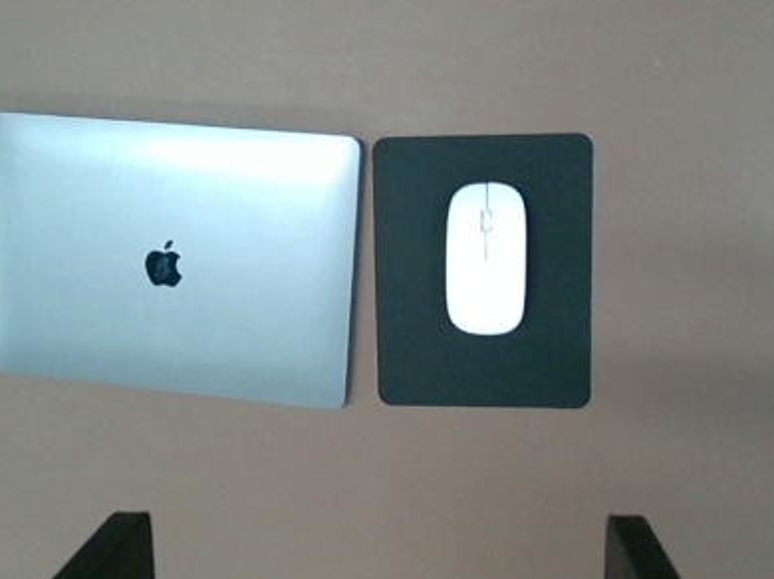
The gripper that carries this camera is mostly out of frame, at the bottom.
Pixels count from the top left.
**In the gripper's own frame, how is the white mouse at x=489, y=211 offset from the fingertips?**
5.5 cm to the right, then 6.6 cm up, then 40.9 cm forward.

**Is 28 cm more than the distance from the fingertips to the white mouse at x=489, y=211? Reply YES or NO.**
NO.

